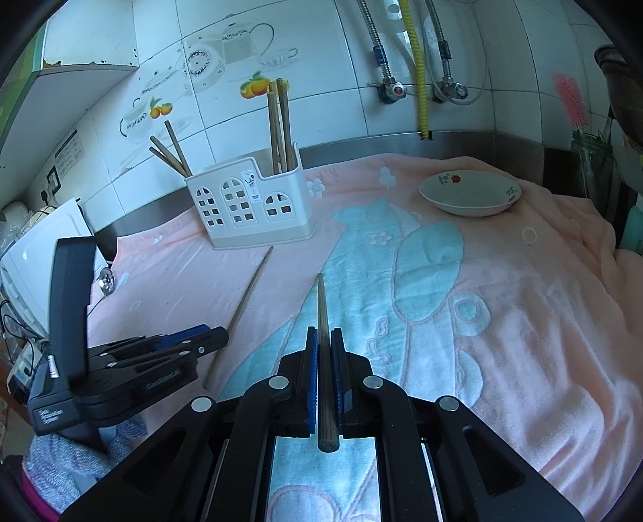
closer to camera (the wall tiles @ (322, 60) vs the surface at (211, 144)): The wall tiles @ (322, 60).
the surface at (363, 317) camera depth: 22.4 centimeters.
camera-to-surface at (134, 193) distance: 49.1 centimeters.
